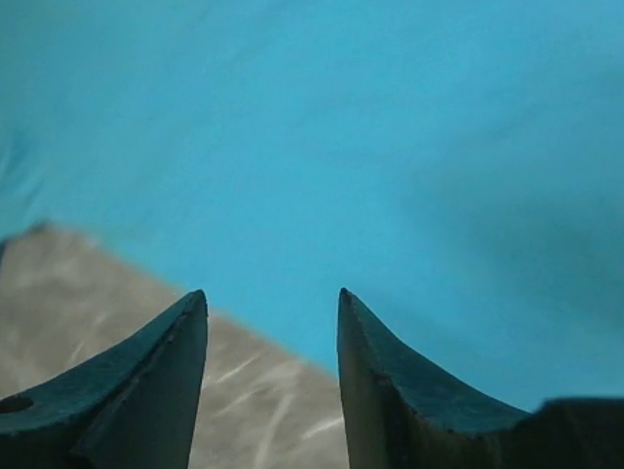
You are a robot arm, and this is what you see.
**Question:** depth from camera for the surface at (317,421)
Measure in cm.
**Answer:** 28.0 centimetres.

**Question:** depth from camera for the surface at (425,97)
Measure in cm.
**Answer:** 23.3 centimetres.

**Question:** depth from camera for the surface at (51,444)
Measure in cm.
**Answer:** 5.4 centimetres.

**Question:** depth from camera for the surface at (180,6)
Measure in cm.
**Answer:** 25.1 centimetres.

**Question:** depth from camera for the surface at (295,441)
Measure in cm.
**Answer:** 28.6 centimetres.

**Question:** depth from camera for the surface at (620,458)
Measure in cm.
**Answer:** 3.2 centimetres.

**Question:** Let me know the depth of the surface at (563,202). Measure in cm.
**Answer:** 23.0 centimetres.

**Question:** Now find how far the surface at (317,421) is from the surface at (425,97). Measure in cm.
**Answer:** 16.6 centimetres.

